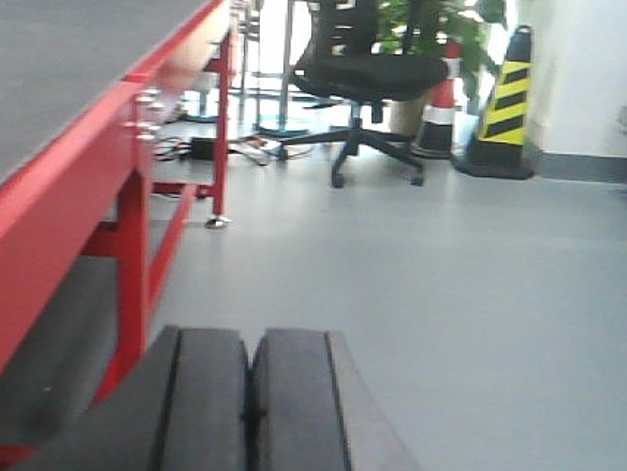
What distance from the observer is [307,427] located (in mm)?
97

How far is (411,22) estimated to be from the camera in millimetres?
3213

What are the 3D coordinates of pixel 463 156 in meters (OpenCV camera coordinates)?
(0.675, -0.363, 3.395)

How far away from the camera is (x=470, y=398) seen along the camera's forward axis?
1.723m

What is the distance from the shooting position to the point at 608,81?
3.121m

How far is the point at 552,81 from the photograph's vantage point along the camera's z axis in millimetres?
3217

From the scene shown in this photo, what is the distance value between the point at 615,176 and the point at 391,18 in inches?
46.78

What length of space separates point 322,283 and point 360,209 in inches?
25.78

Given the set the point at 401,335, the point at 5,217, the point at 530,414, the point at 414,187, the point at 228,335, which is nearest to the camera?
the point at 228,335

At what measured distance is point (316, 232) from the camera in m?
2.529

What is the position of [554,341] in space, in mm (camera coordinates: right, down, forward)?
(628, 277, 2006)

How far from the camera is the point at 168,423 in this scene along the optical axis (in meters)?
0.095

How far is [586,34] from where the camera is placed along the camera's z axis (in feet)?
10.021

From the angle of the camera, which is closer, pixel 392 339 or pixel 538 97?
pixel 392 339

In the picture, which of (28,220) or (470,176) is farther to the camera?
(470,176)

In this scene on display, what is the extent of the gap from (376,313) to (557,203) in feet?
4.295

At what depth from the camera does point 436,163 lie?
3391mm

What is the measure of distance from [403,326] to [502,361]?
10.33 inches

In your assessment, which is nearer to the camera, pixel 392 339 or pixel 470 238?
pixel 392 339

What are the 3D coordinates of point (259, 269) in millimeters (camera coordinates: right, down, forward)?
(-166, 103, 2219)

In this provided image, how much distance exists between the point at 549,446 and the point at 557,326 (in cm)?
55.6

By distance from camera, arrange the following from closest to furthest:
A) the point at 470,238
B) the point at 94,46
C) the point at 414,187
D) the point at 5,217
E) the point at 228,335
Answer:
the point at 228,335
the point at 5,217
the point at 94,46
the point at 470,238
the point at 414,187

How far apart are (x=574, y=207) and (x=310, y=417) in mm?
3067
